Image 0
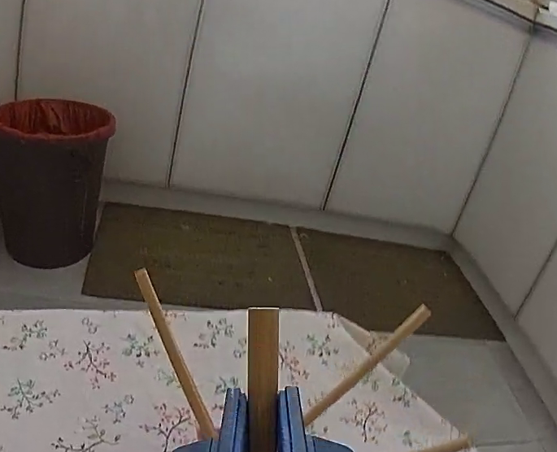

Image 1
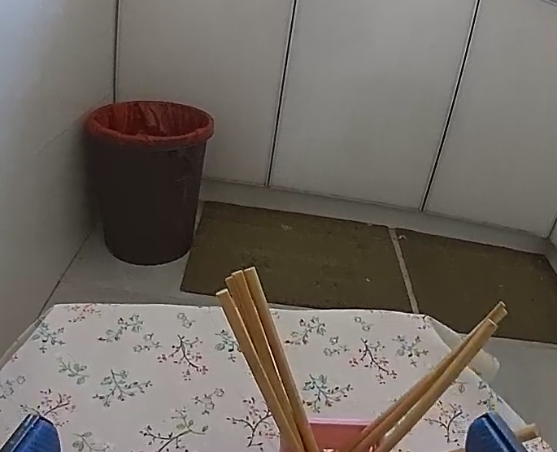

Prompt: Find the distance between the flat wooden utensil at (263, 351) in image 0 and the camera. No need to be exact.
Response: roughly 12 centimetres

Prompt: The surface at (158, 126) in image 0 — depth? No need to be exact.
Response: roughly 114 centimetres

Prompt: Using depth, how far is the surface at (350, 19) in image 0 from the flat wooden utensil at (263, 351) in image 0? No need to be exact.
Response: roughly 109 centimetres

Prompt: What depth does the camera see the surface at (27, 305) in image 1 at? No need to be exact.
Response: roughly 82 centimetres

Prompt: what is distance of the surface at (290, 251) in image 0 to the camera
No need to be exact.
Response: roughly 126 centimetres

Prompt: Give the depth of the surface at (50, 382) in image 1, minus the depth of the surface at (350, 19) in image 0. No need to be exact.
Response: -63 centimetres

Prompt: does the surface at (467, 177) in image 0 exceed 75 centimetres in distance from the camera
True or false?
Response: true

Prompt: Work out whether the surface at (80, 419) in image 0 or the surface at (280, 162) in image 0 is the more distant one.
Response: the surface at (280, 162) in image 0

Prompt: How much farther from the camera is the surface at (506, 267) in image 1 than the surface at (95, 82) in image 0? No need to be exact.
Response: 20 centimetres

